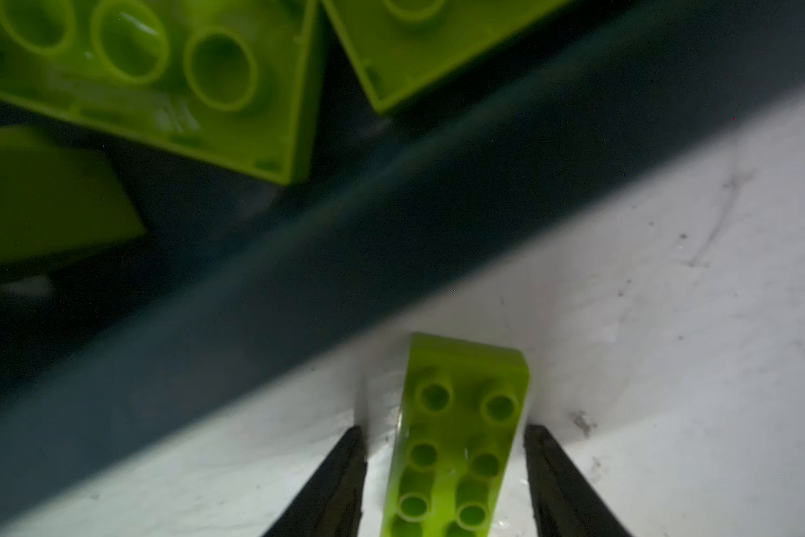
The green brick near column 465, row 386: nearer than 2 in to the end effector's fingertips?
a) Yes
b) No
a
